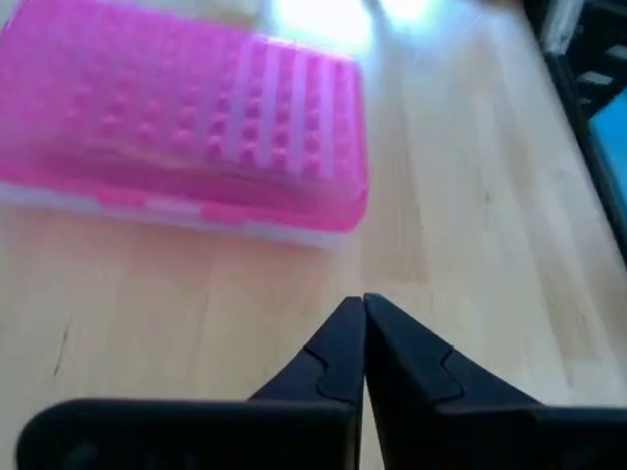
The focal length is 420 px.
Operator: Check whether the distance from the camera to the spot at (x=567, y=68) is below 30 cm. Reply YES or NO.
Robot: NO.
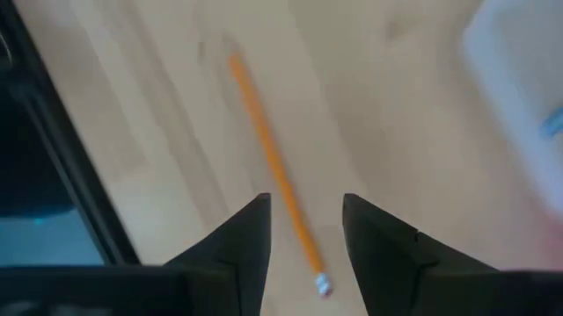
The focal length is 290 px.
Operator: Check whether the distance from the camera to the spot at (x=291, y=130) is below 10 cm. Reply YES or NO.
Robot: NO.
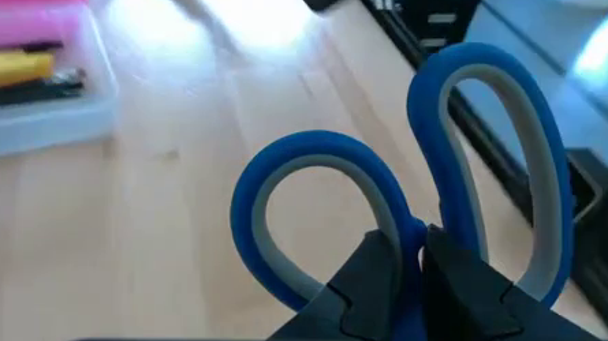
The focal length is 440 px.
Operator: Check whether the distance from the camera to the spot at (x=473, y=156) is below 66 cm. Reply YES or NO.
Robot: YES.
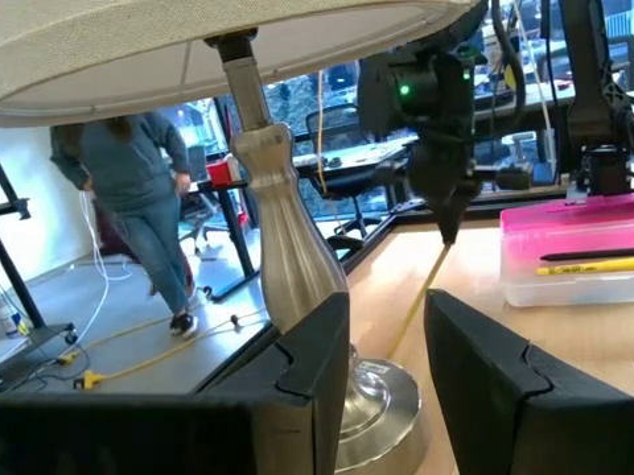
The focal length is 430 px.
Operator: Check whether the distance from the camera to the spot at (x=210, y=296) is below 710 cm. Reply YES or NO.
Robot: YES.
